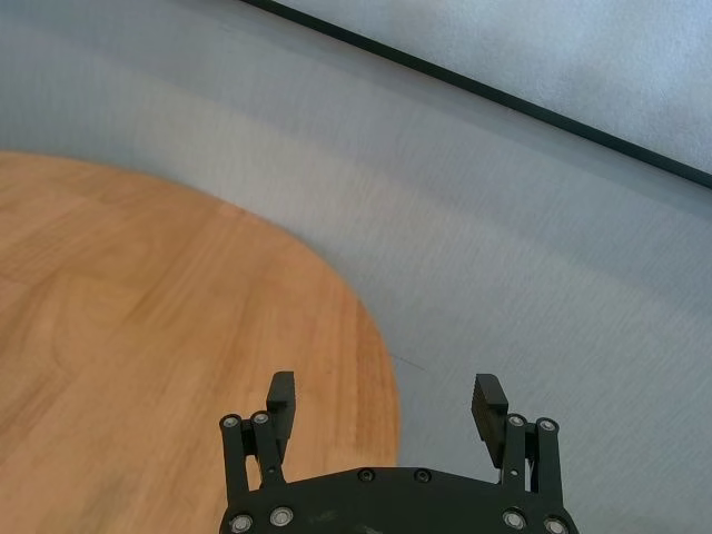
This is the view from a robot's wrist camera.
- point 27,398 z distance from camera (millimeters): 267
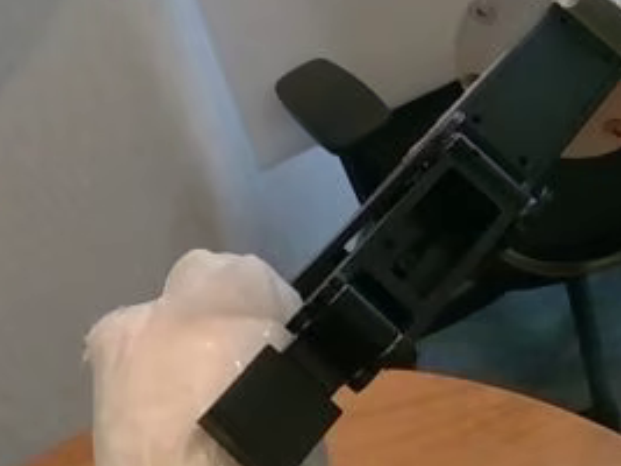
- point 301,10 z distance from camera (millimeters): 1212
